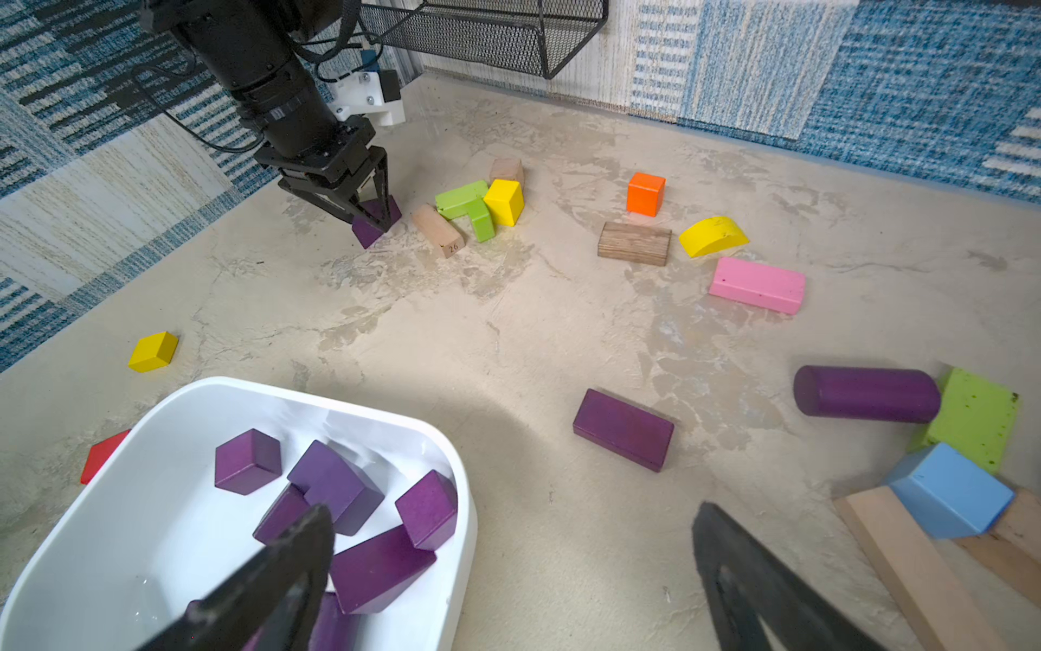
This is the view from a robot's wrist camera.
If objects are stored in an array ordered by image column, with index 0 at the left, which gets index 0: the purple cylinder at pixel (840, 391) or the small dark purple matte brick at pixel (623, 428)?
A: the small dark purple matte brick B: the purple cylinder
A
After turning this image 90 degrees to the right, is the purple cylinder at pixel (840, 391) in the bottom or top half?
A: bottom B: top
A
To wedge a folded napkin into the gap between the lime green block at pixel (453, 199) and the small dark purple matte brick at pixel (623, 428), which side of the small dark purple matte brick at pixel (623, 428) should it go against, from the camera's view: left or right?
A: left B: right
A
